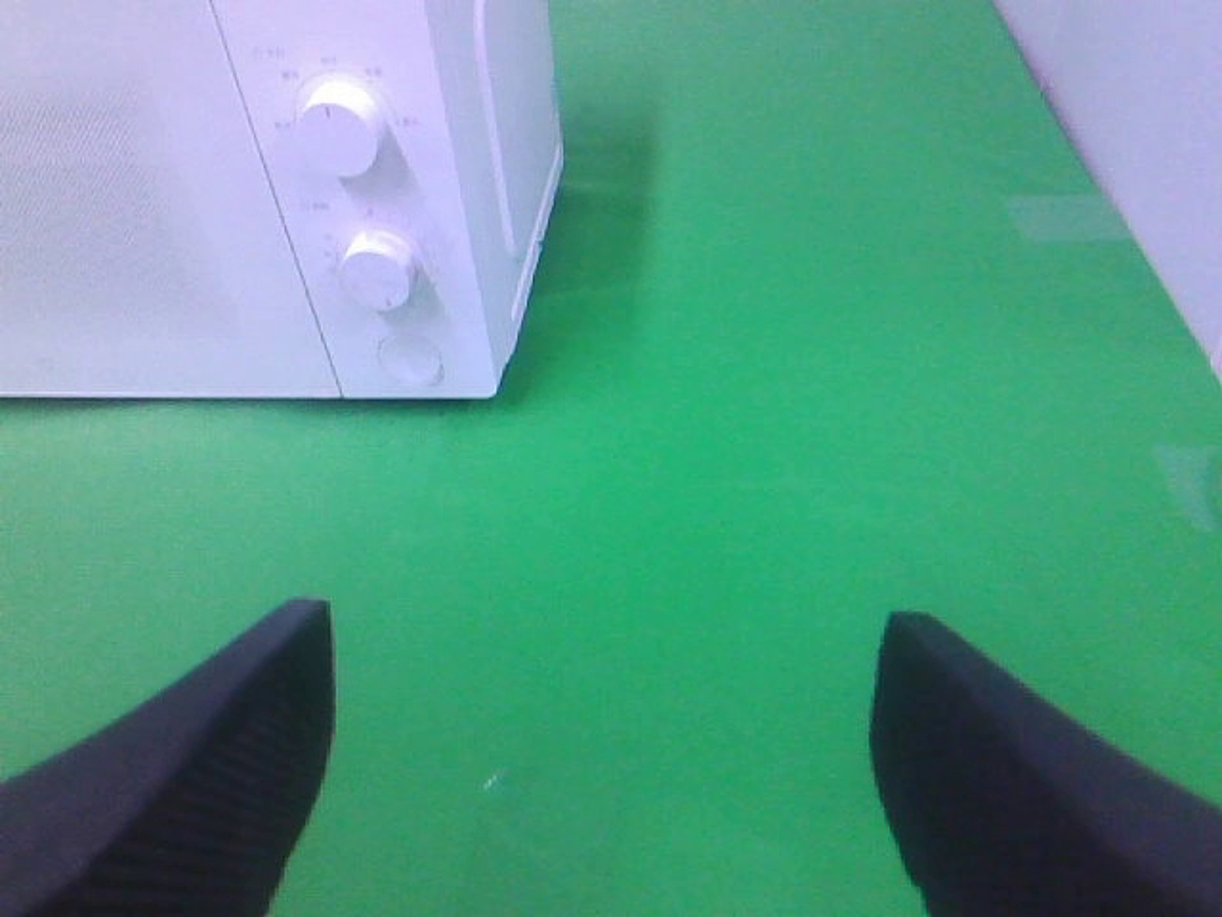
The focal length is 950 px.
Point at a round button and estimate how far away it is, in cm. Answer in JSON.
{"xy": [340, 125], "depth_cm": 41.9}
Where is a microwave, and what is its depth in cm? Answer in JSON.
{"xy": [270, 199], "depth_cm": 46.5}
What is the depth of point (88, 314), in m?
0.52
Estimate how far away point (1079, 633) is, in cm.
42.9
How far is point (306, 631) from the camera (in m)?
0.10
